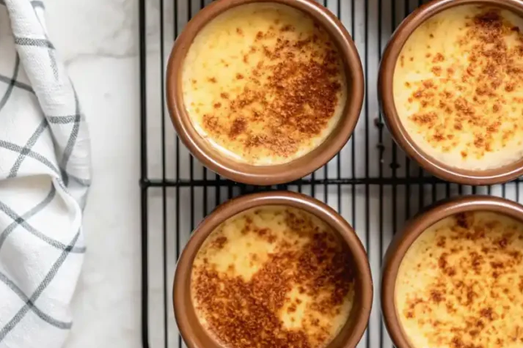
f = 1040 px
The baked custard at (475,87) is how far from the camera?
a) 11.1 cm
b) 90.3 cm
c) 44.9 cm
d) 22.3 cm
c
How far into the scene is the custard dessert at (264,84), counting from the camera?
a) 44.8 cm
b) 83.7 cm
a
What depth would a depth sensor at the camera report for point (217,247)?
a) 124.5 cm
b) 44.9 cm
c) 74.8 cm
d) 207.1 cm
b
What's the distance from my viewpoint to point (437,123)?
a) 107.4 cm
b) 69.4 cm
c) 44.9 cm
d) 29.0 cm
c
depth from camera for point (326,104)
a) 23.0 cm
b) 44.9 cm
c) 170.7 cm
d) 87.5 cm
b
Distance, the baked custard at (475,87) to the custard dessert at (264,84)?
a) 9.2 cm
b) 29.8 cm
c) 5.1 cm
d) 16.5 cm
a
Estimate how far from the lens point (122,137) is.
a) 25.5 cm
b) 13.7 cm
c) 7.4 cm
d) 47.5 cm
d
